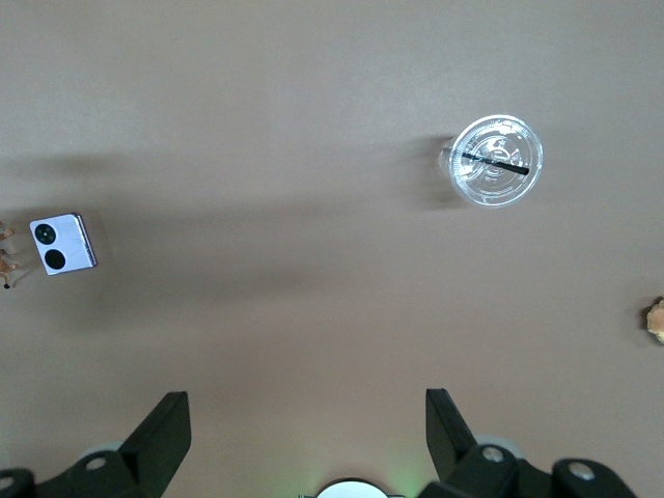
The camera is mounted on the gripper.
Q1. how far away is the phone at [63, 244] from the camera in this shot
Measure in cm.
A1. 59.6 centimetres

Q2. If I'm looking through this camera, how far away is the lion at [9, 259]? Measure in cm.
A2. 62.5 centimetres

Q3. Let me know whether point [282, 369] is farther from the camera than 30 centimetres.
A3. yes

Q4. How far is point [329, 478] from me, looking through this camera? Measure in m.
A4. 0.696 metres

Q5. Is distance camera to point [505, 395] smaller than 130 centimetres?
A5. yes

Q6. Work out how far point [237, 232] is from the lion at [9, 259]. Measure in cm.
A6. 37.0 centimetres

